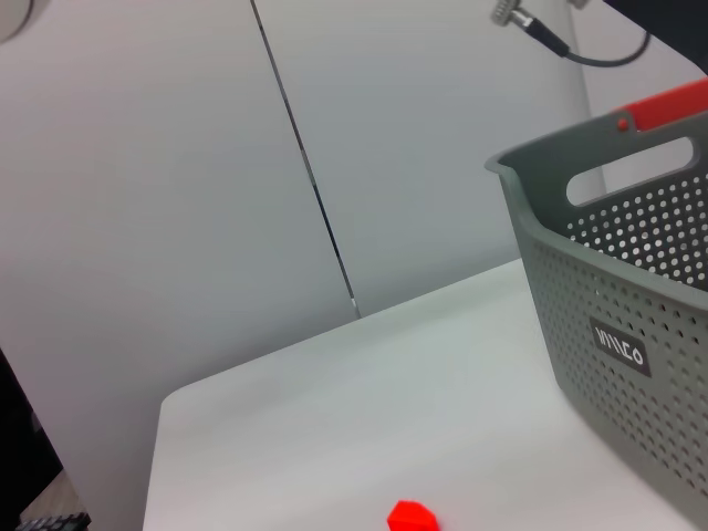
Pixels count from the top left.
In terms of depth, which comes first from the camera: the spot at (x=95, y=389) or the spot at (x=469, y=460)? Reply in plain English.
It's the spot at (x=469, y=460).
Is it the case that the spot at (x=569, y=123) lies farther from the camera than the spot at (x=660, y=500)?
Yes
How much extra distance from the camera does the spot at (x=224, y=126) have compared with the spot at (x=316, y=426)? Reply in plain English.
Roughly 157 mm farther from the camera.
Find the depth of the spot at (x=454, y=61). Reply in plain English.
Somewhere near 810 mm.
